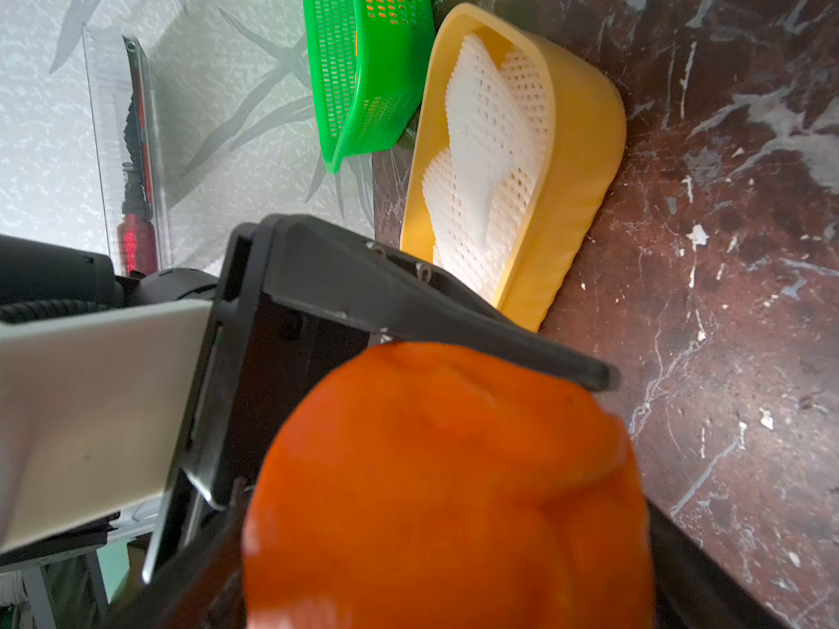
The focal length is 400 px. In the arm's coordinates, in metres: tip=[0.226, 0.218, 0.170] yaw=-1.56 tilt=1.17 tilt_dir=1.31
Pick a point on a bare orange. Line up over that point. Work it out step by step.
Bare orange: at (448, 475)
Where the gripper would land: (823, 377)
Error right in the picture ≈ 0.026 m, after correcting for the viewing angle (in raw pixels, the point is left of the landing spot)
Error up in the picture ≈ 0.029 m, after correcting for the viewing angle (in raw pixels, the point is below the landing spot)
Picture right, in the arm's axes = (cos(yaw), sin(yaw)) = (cos(-1.56), sin(-1.56)) = (0.011, -1.000)
Picture up, in the arm's axes = (-sin(yaw), cos(yaw)) = (1.000, 0.011)
Move = error right × picture right + error up × picture up = 0.026 × (0.011, -1.000) + 0.029 × (1.000, 0.011) = (0.029, -0.026) m
Target = tip + move = (0.226, 0.218) + (0.029, -0.026) = (0.255, 0.192) m
Length of the move = √(0.029² + (-0.026)²) = 0.039 m
Already lined up (within 0.02 m)? 0.039 ≥ 0.02, so no
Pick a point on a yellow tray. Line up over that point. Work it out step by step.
Yellow tray: at (579, 177)
Where the gripper would land: (823, 377)
Error right in the picture ≈ -0.097 m
Error up in the picture ≈ 0.072 m
Picture right, in the arm's axes = (cos(yaw), sin(yaw)) = (cos(-1.56), sin(-1.56)) = (0.011, -1.000)
Picture up, in the arm's axes = (-sin(yaw), cos(yaw)) = (1.000, 0.011)
Move = error right × picture right + error up × picture up = -0.097 × (0.011, -1.000) + 0.072 × (1.000, 0.011) = (0.071, 0.098) m
Target = tip + move = (0.226, 0.218) + (0.071, 0.098) = (0.297, 0.316) m
Length of the move = √(0.071² + 0.098²) = 0.121 m
Already lined up (within 0.02 m)? 0.121 ≥ 0.02, so no
